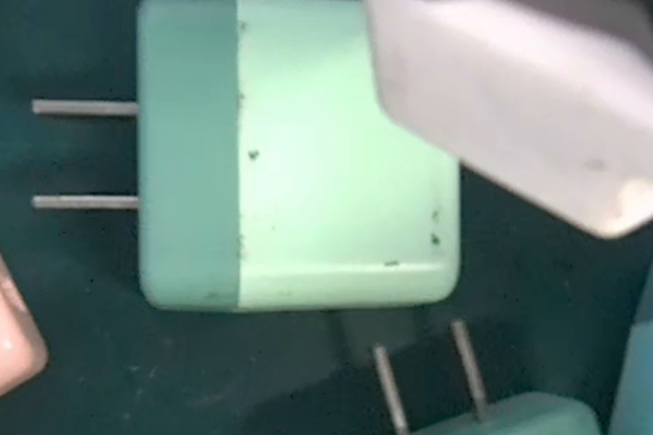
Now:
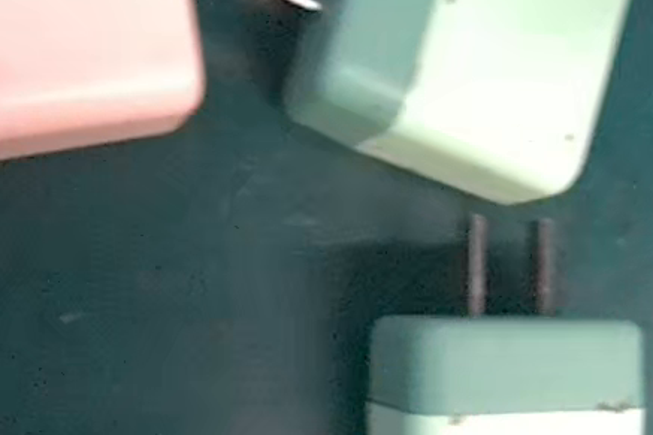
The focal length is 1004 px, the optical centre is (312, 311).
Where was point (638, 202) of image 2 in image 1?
[568, 237]
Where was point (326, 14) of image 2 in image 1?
[142, 210]
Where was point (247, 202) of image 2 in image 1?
[148, 403]
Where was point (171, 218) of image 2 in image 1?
out of view
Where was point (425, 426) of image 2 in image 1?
out of view
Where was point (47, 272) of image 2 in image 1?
out of view
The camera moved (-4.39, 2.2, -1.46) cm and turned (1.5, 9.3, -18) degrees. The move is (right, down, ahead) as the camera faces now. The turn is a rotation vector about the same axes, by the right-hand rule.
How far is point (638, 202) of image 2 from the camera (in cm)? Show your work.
Match in image 1: (568, 237)
Lens distortion: small, but non-square pixels can throw off triangulation
Estimated depth ≈ 18.7 cm
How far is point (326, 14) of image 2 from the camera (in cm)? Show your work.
Match in image 1: (142, 210)
Lens distortion: small, but non-square pixels can throw off triangulation
Estimated depth ≈ 15.3 cm
